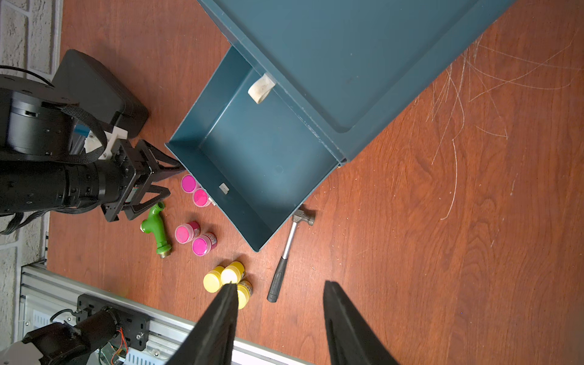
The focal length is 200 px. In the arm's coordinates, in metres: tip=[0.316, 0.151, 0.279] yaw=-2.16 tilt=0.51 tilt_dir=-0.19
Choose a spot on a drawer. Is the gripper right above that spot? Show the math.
Drawer: pixel (253, 151)
Spot straight below the gripper: (315, 211)
Offset right in the picture: about -0.100 m
Offset up in the picture: about 0.094 m
Picture right, in the arm's axes = (cos(yaw), sin(yaw)) = (cos(-2.16), sin(-2.16)) = (-0.556, -0.831)
Picture up, in the arm's axes = (-sin(yaw), cos(yaw)) = (0.831, -0.556)
Move = offset right * picture right + offset up * picture up = -0.100 * (-0.556, -0.831) + 0.094 * (0.831, -0.556) = (0.134, 0.031) m
Goal = tip + move = (0.316, 0.151) + (0.134, 0.031) = (0.450, 0.182) m
Distance to move = sqrt(0.134^2 + 0.031^2) = 0.138 m
Lined up (within 0.02 m)? 0.138 >= 0.02, so no
